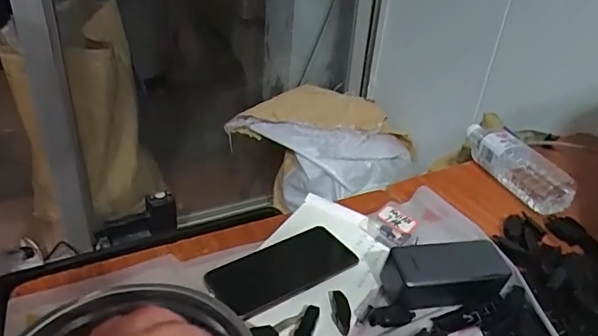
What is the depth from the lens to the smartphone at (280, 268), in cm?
55.4
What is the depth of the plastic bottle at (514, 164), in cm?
74.3
